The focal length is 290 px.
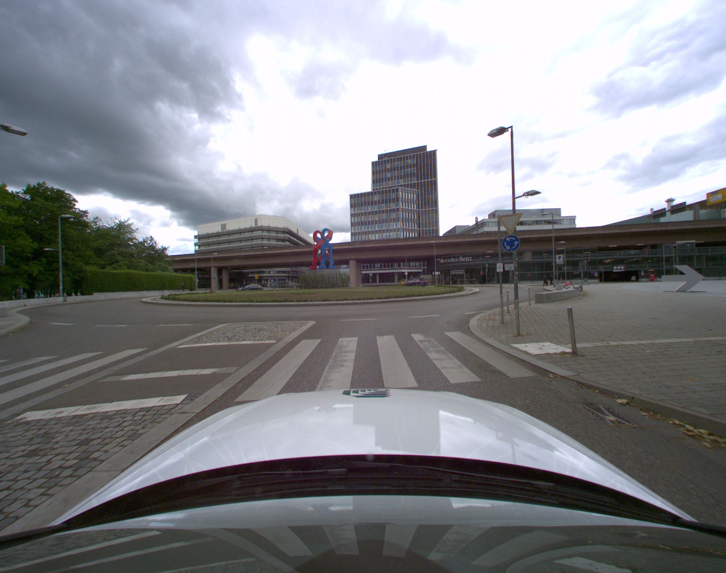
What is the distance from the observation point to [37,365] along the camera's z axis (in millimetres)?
5805

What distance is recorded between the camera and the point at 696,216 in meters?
69.4

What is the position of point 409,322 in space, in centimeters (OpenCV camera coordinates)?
(166, 129, 1039)

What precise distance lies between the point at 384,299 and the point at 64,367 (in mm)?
16982

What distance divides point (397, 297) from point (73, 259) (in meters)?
43.6

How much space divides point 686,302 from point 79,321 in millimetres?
27562

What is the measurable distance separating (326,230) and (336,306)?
20024 mm

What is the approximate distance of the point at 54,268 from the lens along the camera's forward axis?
35.5 meters

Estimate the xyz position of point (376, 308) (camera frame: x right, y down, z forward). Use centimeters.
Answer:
(77, 121, 1611)

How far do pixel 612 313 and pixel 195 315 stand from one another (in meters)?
18.0

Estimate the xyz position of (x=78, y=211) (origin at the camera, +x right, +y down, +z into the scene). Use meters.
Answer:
(-39.32, -10.18, 39.45)

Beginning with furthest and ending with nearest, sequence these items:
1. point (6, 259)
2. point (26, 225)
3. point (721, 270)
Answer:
point (721, 270), point (26, 225), point (6, 259)

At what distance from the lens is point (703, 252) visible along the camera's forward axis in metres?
56.2

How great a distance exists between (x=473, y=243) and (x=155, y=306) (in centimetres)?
6691

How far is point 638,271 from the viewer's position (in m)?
68.5

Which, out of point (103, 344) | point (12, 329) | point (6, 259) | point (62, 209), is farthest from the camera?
point (62, 209)

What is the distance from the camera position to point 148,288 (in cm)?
5422

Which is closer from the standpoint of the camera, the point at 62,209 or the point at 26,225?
the point at 26,225

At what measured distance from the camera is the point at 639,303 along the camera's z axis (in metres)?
12.9

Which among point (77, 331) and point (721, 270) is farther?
point (721, 270)

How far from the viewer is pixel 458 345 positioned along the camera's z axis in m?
6.64

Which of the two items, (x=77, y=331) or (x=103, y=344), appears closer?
(x=103, y=344)

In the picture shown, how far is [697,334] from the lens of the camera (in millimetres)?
6539
